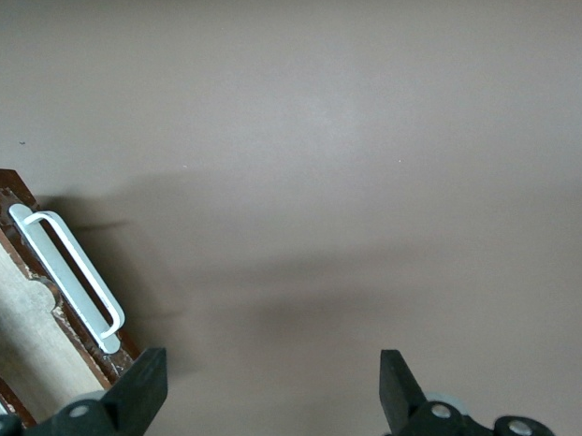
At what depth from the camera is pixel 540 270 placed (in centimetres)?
56.9

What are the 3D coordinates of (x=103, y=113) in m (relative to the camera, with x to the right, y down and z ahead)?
(-0.290, -0.161, 0.565)

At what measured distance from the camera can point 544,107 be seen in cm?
53.3

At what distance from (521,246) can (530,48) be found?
0.974 feet

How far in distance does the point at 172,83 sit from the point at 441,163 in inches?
16.83

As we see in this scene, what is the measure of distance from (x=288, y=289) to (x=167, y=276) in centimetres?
20.0

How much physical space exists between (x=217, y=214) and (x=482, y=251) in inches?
16.72

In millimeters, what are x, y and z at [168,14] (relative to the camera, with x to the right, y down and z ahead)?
(-181, -302, 540)

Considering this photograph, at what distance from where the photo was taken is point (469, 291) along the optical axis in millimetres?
579

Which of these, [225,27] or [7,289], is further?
[225,27]

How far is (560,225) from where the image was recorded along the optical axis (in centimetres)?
55.7

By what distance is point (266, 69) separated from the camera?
1.786ft

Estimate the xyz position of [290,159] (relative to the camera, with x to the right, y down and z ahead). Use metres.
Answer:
(-0.001, -0.090, 0.562)

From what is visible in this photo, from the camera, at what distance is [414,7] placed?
522 millimetres

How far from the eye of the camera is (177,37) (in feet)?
1.78

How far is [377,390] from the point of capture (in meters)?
0.61

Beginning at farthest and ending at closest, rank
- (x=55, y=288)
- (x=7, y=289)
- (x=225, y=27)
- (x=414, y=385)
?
(x=225, y=27), (x=7, y=289), (x=55, y=288), (x=414, y=385)

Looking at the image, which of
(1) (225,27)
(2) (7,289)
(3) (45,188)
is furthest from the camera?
(3) (45,188)

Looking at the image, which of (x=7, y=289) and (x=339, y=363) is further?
(x=339, y=363)

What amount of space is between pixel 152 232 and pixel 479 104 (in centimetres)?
54.4

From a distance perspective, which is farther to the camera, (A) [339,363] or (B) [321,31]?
(A) [339,363]

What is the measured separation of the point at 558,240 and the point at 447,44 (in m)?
0.35

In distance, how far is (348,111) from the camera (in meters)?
0.55
